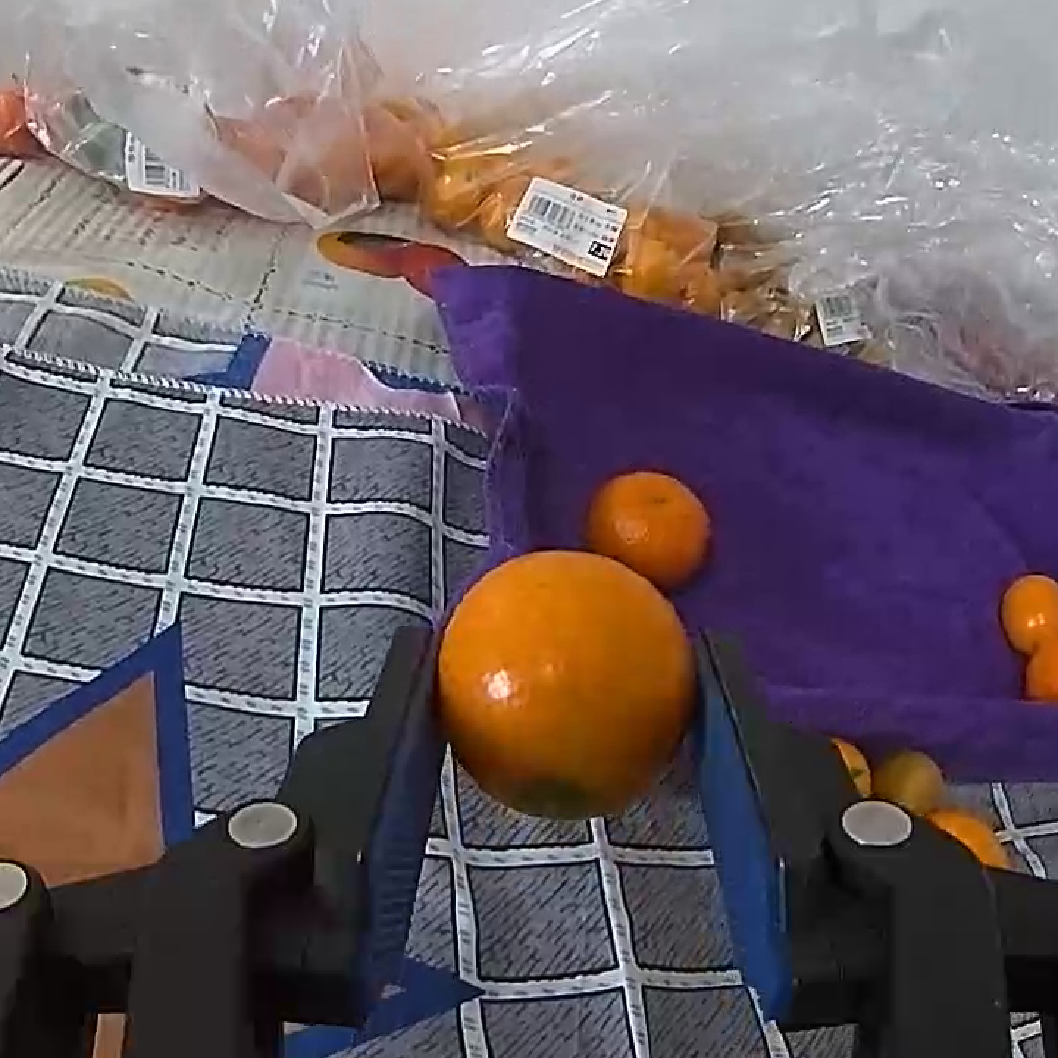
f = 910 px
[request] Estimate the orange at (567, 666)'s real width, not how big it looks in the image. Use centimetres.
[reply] It's about 3.1 centimetres across.
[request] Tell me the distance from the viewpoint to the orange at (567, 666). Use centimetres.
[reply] Somewhere near 9.9 centimetres.
